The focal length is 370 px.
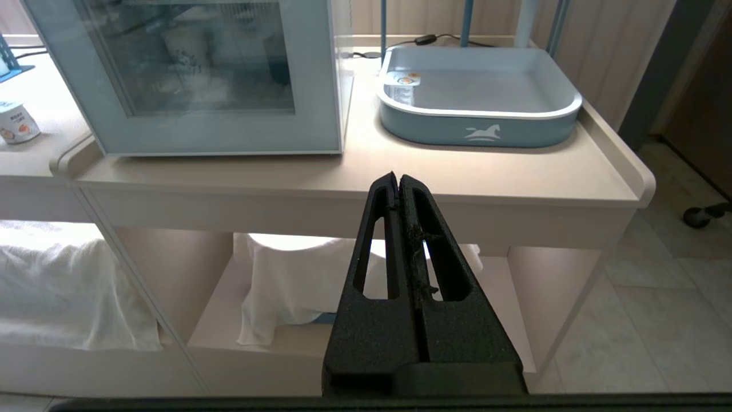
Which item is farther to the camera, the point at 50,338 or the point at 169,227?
the point at 50,338

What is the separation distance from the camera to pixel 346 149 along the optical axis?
611 mm

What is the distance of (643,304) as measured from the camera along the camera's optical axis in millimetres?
1401

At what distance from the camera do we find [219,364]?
92.7 centimetres

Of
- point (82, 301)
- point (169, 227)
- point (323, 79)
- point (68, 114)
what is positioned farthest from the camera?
point (82, 301)

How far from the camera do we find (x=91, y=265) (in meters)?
0.87

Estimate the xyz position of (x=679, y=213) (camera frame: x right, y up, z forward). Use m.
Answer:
(1.512, -0.039, 1.769)

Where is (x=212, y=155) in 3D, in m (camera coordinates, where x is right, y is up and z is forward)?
(-0.248, 0.081, 0.596)

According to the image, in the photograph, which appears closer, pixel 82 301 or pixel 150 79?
pixel 150 79

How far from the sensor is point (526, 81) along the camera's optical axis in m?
0.81

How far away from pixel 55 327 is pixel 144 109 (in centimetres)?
74.5

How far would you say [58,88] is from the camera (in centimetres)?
84.7

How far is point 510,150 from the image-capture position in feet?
1.96

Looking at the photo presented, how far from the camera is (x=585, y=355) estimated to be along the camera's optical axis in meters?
1.26

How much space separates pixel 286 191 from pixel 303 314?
1.460 ft

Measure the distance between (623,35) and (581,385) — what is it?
104.9 cm

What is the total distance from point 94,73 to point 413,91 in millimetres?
485

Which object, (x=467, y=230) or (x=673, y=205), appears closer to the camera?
(x=467, y=230)

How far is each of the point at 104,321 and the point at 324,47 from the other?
865 millimetres

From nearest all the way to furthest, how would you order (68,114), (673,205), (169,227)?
(169,227) → (68,114) → (673,205)

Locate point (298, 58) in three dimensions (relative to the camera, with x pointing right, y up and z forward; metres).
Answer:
(-0.090, 0.193, 0.484)

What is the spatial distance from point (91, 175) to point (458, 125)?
0.58m

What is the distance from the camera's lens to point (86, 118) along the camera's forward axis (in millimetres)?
544
